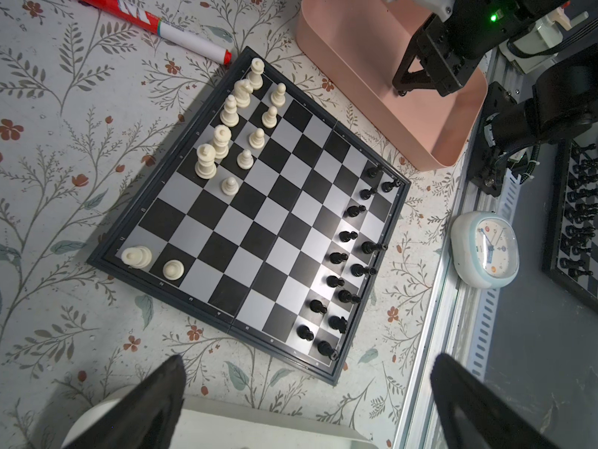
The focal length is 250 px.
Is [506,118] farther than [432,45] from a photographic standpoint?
Yes

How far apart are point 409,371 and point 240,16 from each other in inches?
17.96

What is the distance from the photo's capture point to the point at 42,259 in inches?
8.40

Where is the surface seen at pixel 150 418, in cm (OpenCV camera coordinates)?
(-4.4, 5.4, 7.6)

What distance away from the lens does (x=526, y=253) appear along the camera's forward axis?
0.42 metres

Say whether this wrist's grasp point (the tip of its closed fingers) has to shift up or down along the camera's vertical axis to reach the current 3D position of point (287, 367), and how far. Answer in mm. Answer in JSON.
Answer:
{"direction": "down", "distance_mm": 90}

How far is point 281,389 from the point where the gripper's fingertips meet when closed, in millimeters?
201

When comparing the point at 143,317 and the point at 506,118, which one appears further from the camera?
the point at 506,118

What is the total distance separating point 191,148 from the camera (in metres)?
0.24

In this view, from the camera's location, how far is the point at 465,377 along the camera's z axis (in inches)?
3.05

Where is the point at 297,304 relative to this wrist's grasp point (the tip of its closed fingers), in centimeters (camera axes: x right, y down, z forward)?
(-0.4, 2.5, 16.4)

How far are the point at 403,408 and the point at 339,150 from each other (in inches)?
12.03

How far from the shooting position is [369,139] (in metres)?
0.34

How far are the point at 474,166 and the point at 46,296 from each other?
1.784 feet

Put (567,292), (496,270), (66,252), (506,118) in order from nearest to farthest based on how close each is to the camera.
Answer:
(66,252), (496,270), (506,118), (567,292)

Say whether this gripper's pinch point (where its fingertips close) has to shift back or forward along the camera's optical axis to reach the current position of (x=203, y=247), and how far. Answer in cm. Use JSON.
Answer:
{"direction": "forward", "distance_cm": 14.2}

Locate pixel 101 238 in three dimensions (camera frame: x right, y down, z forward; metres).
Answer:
(-0.174, 0.012, 0.228)

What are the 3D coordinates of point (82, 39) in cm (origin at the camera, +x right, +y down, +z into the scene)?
(-20.2, -16.1, 24.3)

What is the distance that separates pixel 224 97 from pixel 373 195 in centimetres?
19.5

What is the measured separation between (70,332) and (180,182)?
144 millimetres

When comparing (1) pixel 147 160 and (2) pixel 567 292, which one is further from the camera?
(2) pixel 567 292

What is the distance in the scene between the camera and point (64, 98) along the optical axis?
233 mm

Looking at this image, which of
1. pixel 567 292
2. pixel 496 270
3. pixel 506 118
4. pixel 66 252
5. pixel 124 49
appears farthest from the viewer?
pixel 567 292

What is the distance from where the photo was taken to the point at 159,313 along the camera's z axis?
0.23 metres

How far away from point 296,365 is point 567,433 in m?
0.51

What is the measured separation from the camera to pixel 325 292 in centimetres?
27.0

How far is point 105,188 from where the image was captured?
23.4 centimetres
